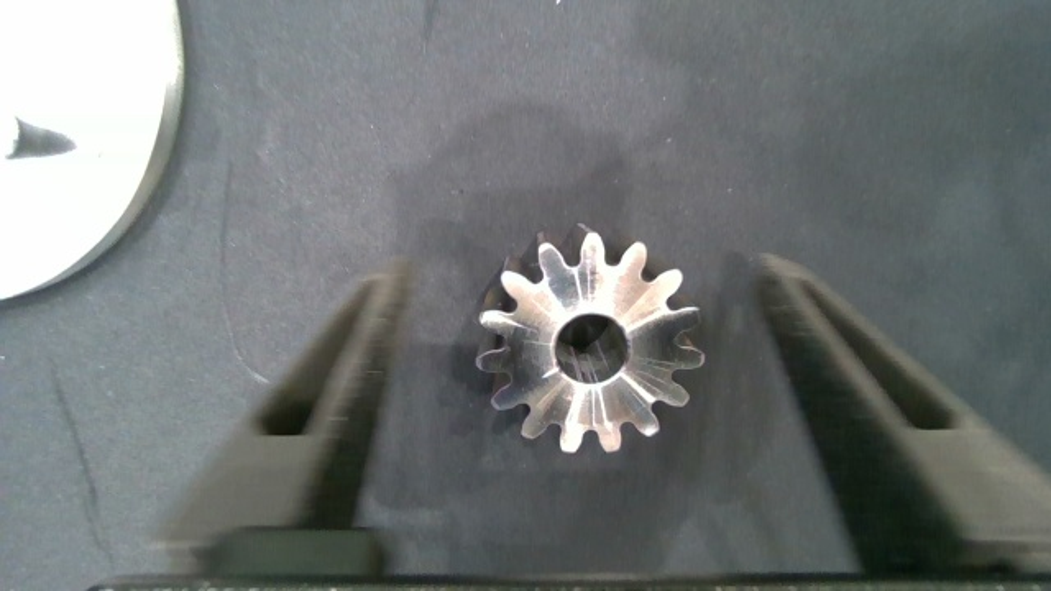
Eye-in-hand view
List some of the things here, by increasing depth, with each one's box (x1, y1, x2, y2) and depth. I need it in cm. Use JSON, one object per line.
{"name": "white round disc", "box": [0, 0, 182, 299], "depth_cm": 12.4}
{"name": "silver metal gear", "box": [476, 227, 703, 453], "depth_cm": 12.5}

